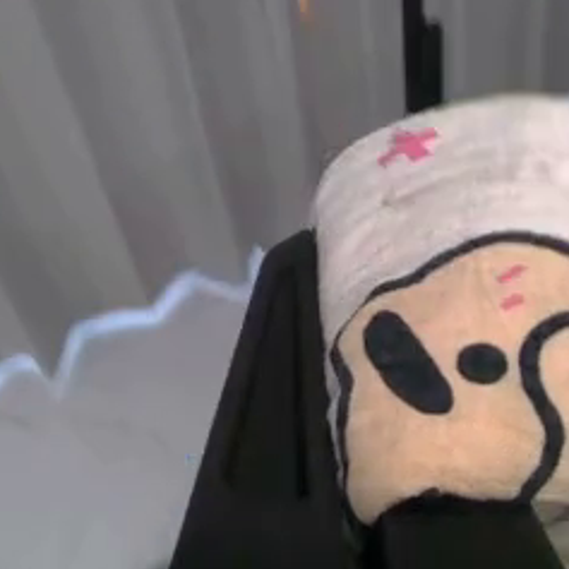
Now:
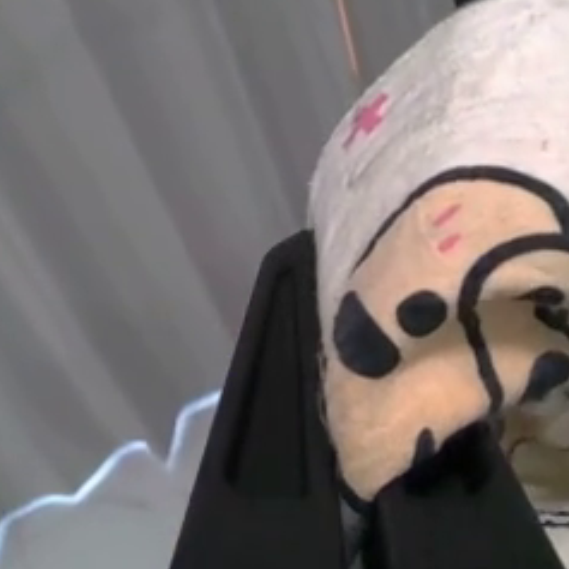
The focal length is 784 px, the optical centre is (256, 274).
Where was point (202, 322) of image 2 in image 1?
[104, 243]
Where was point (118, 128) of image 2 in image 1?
[33, 29]
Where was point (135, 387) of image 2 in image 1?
[27, 304]
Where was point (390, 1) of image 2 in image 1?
out of view
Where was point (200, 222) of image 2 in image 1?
[111, 139]
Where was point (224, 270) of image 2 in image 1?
[132, 191]
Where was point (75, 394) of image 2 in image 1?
out of view
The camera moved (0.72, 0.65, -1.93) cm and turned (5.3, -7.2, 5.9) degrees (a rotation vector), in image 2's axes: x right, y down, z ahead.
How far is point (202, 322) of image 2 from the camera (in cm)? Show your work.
Match in image 1: (104, 243)
Lens distortion: small
Corrected for the turn = (104, 243) rotated by (-5.3, 7.2, -5.9) degrees = (205, 326)
Parallax in y = 326 - 322 = 4 px, too small to triangulate
Depth by eye ≈ 147.3 cm
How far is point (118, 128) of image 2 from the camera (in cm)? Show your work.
Match in image 1: (33, 29)
Lens distortion: small
Corrected for the turn = (33, 29) rotated by (-5.3, 7.2, -5.9) degrees = (121, 130)
Parallax in x = 121 - 118 = 3 px, too small to triangulate
Depth by eye ≈ 123.8 cm
